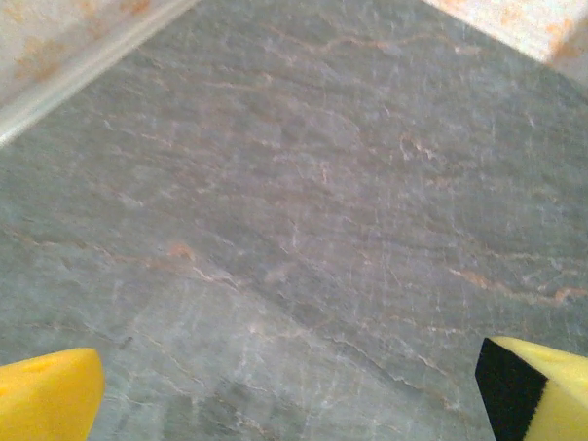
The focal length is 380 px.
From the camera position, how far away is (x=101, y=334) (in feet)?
0.83

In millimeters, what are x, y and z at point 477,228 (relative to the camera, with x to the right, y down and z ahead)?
(163, 7, 342)

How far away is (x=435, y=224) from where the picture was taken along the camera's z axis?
0.34 m

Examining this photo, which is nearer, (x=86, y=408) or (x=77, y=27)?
(x=86, y=408)

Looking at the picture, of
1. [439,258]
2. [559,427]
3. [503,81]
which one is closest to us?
[559,427]

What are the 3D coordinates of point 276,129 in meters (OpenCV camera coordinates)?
(-0.016, -0.084, 0.352)

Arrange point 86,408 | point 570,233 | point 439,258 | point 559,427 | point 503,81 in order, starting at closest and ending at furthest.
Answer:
1. point 559,427
2. point 86,408
3. point 439,258
4. point 570,233
5. point 503,81

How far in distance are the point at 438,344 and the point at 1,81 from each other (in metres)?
0.46

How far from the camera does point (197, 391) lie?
250 mm

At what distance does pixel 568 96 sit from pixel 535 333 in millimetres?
293

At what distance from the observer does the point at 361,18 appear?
44.2cm

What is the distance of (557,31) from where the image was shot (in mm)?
431

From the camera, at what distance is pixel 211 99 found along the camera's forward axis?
35.5cm

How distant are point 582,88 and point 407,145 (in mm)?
257

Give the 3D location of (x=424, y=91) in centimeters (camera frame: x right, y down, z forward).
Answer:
(13.9, -13.7, 40.7)

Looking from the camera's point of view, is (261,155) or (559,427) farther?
(261,155)

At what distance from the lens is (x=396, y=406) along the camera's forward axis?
0.876 feet

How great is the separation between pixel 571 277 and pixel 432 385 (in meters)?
0.17

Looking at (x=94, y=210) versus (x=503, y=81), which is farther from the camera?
(x=503, y=81)

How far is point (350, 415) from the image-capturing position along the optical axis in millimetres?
259

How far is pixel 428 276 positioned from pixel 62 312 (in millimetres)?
274

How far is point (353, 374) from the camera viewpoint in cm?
27.1

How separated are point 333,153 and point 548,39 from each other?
1.007 feet
